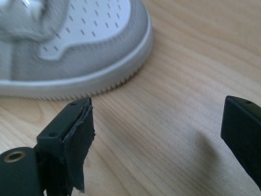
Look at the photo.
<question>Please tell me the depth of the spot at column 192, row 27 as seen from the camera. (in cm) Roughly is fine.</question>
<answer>15 cm or so.</answer>
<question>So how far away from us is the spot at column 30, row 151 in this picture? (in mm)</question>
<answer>Its depth is about 64 mm.</answer>
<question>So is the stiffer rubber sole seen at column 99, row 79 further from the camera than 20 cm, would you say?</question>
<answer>Nope.</answer>
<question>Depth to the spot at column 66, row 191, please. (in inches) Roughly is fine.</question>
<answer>Depth: 3 in.</answer>
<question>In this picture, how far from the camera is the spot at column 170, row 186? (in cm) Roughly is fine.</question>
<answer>Looks like 10 cm.</answer>
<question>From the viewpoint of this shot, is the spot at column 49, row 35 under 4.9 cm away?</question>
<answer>Nope.</answer>
